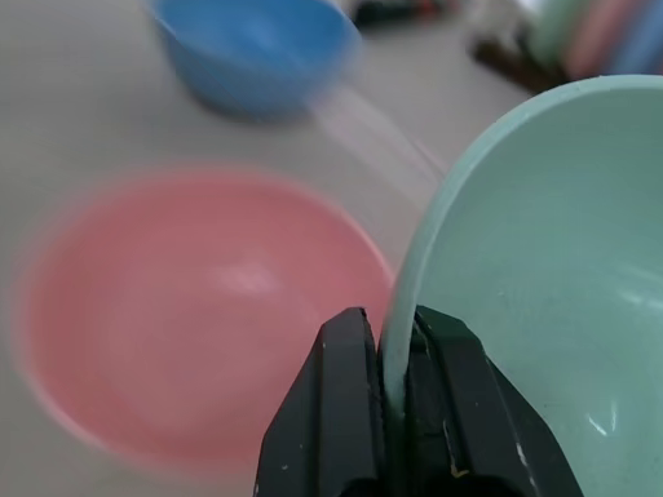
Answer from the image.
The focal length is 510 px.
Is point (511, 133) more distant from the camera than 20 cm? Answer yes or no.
no
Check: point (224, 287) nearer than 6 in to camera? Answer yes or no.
no
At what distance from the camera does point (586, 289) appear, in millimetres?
It's about 128 mm away.
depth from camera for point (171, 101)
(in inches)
Around 13.6 in.
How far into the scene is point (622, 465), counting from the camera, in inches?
I'd estimate 4.9 in.
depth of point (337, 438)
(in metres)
That's 0.060 m.
